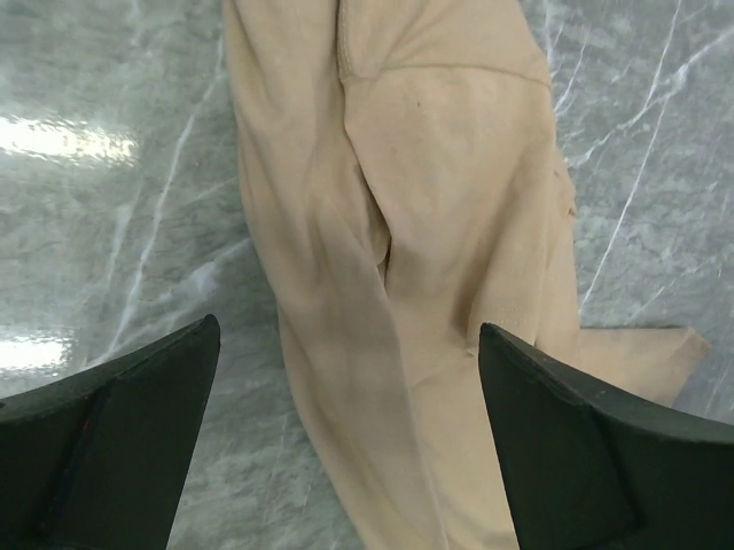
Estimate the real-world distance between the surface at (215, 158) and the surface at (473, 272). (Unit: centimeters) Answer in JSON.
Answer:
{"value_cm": 16.1}
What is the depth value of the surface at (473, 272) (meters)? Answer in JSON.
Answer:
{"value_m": 0.276}
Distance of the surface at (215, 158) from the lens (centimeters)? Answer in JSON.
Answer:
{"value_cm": 20.8}
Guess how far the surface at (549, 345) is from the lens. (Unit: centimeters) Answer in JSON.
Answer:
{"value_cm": 31.5}
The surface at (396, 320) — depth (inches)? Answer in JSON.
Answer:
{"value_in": 10.4}
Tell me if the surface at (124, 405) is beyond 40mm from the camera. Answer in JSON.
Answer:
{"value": true}
